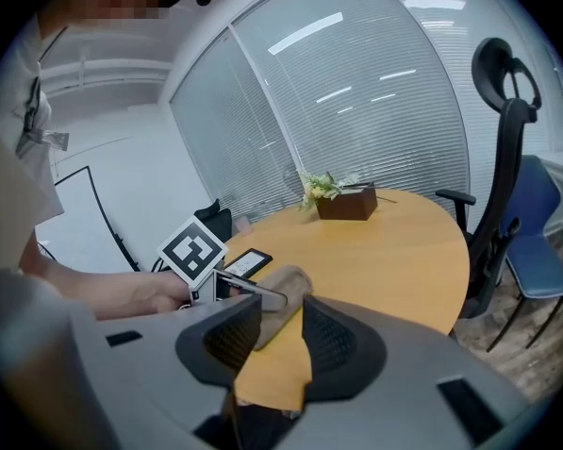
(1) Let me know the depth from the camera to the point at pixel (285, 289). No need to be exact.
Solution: Estimated at 22 centimeters.
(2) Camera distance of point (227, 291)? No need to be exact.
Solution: I'd estimate 17 centimeters.
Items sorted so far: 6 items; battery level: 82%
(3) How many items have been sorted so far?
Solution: So far, 6 items have been sorted.
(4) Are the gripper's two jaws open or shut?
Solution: The jaws are open.
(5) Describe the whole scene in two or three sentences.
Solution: A gripper reaches toward a rounded wooden table in an office with glass walls and blinds. A person's arm comes in from the left, near a black and white square marker, and a brown box with flowers sits toward the back of the table. Chairs stand around the table, including a black one with a headrest and a blue one on the right.
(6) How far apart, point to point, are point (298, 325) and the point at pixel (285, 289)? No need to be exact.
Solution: Just about 7 centimeters.
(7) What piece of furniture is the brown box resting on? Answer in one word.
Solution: Table
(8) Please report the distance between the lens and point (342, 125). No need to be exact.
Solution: 69 centimeters.
